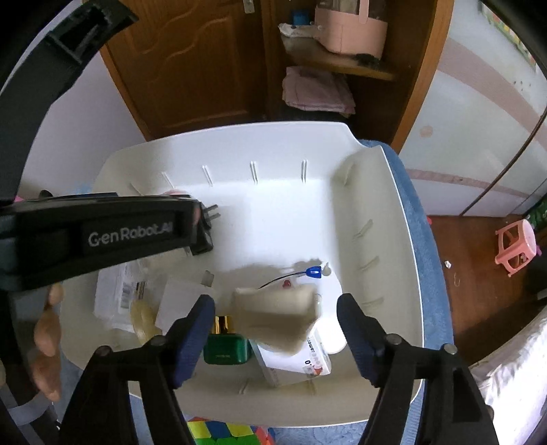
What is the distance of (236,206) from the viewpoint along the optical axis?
0.241 meters

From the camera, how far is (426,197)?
79.3 centimetres

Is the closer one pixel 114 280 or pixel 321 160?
pixel 114 280

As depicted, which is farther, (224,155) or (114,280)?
(224,155)

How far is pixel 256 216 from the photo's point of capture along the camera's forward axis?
0.770 feet

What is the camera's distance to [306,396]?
0.131 metres

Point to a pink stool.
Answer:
(516, 246)

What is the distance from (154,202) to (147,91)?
127.9 centimetres

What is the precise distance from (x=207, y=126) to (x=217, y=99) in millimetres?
208

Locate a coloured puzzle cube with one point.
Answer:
[222,429]

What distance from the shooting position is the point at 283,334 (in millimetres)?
144

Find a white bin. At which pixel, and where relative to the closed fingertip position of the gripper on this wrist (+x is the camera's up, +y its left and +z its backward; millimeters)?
[376,178], offset (94, -90, -42)

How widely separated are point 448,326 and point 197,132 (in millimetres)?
347

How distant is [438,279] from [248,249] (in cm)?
22.4

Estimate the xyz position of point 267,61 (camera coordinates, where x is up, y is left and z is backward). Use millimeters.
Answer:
(850, 42, -725)

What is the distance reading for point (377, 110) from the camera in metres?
0.522

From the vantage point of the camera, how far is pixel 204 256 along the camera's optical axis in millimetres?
220

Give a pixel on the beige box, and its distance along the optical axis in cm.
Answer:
(277,314), 15.2 cm

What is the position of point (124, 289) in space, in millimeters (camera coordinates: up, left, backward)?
(-47, 151, -167)

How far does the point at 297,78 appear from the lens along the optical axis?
2.227 feet

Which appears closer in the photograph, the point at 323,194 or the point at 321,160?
the point at 321,160
